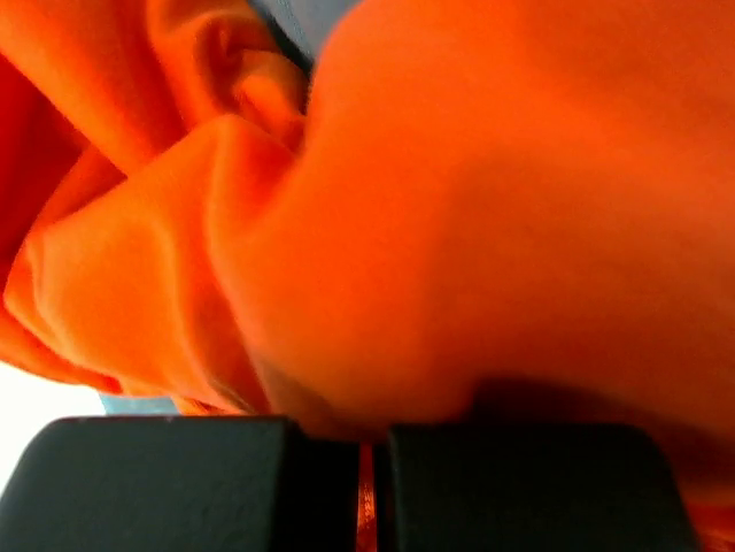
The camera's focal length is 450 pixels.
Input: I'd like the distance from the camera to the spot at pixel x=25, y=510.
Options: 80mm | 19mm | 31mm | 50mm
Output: 31mm
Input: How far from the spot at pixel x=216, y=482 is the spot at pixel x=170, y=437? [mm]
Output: 5mm
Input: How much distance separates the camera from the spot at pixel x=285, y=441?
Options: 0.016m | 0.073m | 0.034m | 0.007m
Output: 0.034m
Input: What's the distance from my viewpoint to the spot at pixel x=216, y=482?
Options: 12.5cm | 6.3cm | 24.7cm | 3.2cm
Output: 3.2cm
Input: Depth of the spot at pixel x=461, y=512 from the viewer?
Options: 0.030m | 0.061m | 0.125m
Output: 0.030m
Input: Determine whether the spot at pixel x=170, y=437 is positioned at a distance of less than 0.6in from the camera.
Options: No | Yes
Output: No
